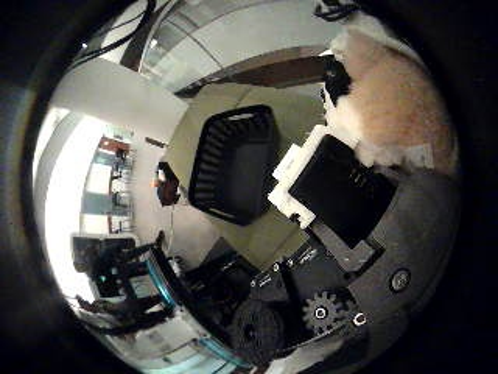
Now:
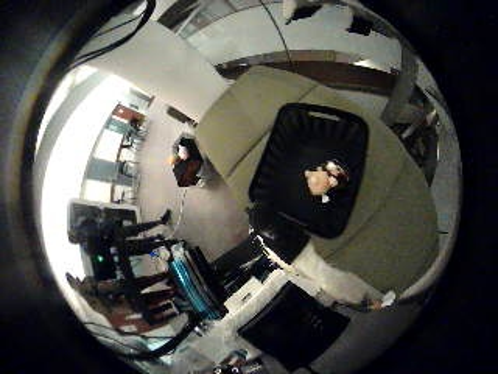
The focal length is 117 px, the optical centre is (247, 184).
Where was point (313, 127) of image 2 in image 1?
[240, 129]
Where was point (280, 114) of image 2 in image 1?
[206, 126]
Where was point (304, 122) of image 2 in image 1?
[231, 127]
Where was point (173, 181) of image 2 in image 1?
[158, 203]
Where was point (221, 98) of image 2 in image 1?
[182, 120]
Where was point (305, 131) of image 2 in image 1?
[237, 134]
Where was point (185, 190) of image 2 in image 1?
[171, 210]
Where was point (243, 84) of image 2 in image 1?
[195, 105]
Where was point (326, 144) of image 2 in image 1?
[255, 140]
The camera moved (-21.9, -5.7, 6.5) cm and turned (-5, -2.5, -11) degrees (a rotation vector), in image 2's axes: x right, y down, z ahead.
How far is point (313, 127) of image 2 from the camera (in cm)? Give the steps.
Same point in image 1: (240, 129)
Lens distortion: too large to triangulate
Depth ≈ 39.6 cm
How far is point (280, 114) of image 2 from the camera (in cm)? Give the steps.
Same point in image 1: (206, 126)
Lens distortion: too large to triangulate
Depth ≈ 36.6 cm
